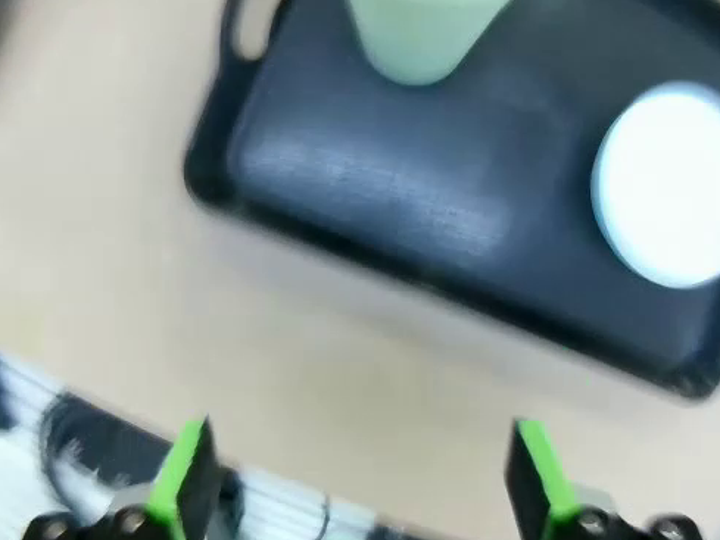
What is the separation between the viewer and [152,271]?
33.9cm

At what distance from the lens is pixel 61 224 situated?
338 millimetres

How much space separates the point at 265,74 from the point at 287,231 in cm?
10.4

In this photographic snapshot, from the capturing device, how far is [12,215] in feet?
1.11

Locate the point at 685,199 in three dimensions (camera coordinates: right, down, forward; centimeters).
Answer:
(19.0, -4.2, 27.2)

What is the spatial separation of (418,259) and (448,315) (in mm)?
41

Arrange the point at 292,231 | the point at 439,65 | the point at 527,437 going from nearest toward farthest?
the point at 527,437 → the point at 439,65 → the point at 292,231

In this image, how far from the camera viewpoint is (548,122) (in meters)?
0.32

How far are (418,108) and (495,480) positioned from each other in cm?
25.7

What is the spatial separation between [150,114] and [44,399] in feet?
1.18

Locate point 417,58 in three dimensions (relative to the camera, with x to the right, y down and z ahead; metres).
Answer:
(0.029, -0.107, 0.254)

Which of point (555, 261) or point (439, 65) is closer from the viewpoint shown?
point (439, 65)

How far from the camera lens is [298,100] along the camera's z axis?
32.5 centimetres

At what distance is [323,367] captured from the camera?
342 millimetres

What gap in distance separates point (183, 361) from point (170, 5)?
24.7 cm

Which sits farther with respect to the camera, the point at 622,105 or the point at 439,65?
the point at 622,105

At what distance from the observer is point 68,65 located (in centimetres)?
32.8

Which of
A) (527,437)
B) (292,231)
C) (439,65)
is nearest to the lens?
(527,437)

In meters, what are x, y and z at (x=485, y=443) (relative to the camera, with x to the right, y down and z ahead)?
(0.085, 0.118, 0.345)

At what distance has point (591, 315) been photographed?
0.33 m

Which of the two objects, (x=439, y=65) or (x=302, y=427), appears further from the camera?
(x=302, y=427)

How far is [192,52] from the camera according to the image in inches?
12.85

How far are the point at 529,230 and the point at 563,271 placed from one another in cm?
3.5
